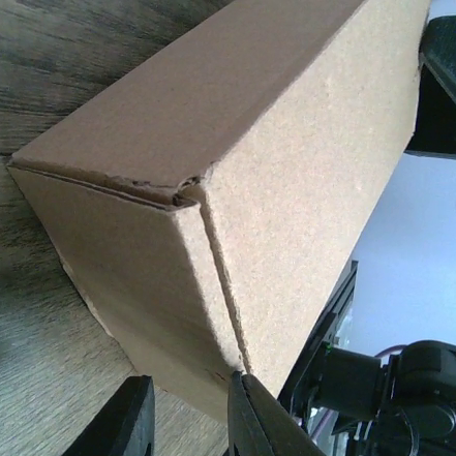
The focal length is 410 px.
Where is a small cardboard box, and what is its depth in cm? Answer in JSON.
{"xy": [203, 199], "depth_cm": 6.7}
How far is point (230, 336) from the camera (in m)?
0.09
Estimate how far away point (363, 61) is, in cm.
11.5
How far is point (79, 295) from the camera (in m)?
0.12
